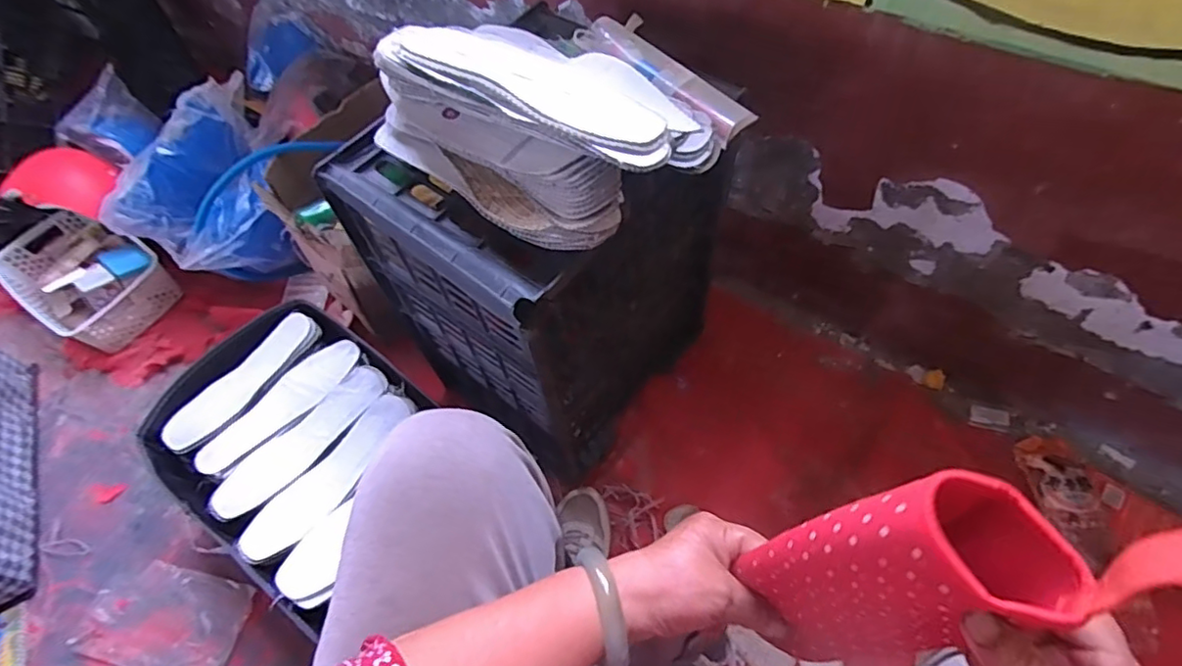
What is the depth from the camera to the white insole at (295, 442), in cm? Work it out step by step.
Opposite edges: (213, 515), (384, 375)
True size across the line of sight ≈ 27.7 cm
Size in the image = √((384 - 213)² + (515 - 375)²) = 221 px
Focal length ≈ 590 px
Depth = focal length · true size / size in the image = 590 · 27.7 / 221 = 74.0 cm
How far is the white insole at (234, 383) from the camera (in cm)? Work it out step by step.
Opposite edges: (167, 448), (314, 320)
True size across the line of sight ≈ 26.3 cm
Size in the image = √((314 - 167)² + (448 - 320)²) = 195 px
Depth = focal length · true size / size in the image = 590 · 26.3 / 195 = 79.6 cm
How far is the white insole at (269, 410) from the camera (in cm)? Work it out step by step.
Opposite edges: (203, 474), (353, 342)
True size across the line of sight ≈ 26.1 cm
Size in the image = √((353 - 203)² + (474 - 342)²) = 200 px
Depth = focal length · true size / size in the image = 590 · 26.1 / 200 = 77.0 cm
